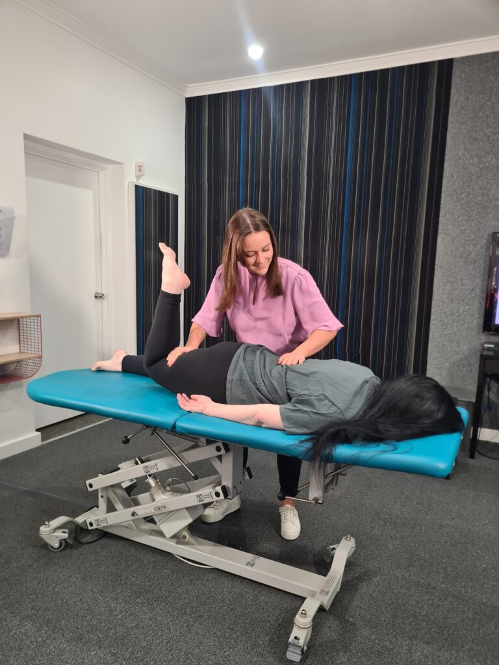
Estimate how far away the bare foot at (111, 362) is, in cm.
242.8
